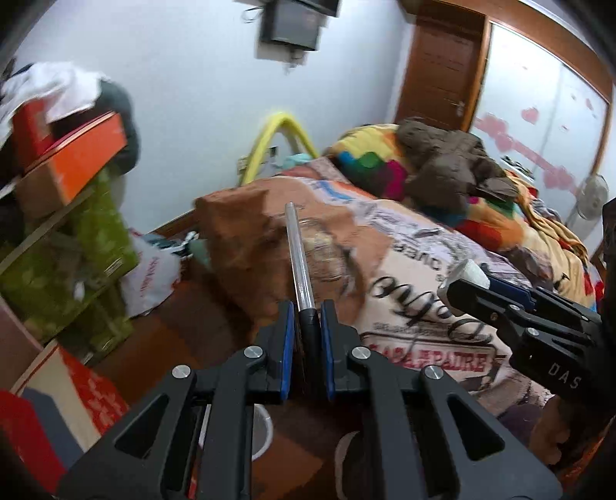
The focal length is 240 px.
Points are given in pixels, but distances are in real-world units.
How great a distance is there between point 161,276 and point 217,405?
90.0 centimetres

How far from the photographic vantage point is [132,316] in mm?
699

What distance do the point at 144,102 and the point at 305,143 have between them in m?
1.095

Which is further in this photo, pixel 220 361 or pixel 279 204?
pixel 220 361

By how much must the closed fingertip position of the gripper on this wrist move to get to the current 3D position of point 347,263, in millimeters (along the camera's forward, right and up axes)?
(320, 75, 5)

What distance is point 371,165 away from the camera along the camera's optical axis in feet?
2.747

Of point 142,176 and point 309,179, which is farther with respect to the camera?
point 142,176

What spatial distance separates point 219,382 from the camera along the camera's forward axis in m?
0.061

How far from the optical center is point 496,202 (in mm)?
612

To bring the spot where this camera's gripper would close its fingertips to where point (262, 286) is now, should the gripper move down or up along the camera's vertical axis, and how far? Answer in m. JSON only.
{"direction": "down", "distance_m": 0.040}

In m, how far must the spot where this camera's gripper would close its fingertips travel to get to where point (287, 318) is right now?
0.033

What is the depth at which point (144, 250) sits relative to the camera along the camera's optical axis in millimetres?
710

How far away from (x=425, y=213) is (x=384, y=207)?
196 millimetres

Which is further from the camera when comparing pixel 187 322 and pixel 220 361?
pixel 187 322

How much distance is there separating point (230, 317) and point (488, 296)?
0.854m

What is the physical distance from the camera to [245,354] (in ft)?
0.249

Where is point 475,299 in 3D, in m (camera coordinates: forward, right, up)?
(0.109, 0.096, -0.029)

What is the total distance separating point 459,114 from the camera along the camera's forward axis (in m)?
2.051

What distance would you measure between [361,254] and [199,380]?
42.1cm

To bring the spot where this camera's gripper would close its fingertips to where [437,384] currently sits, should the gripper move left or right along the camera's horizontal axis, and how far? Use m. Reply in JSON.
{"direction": "right", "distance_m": 0.039}

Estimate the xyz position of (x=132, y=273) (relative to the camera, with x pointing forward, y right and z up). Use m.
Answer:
(0.685, -0.642, -0.092)

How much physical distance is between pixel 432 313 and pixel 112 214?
0.724 metres

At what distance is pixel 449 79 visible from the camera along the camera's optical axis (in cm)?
188.1

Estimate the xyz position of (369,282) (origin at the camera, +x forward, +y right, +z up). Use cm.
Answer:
(42.1, 11.1, -6.2)

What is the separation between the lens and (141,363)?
1.967ft

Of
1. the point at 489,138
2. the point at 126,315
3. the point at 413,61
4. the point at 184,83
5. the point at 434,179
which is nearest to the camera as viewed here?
the point at 434,179

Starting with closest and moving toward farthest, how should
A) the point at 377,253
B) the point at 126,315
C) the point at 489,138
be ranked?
the point at 377,253
the point at 126,315
the point at 489,138
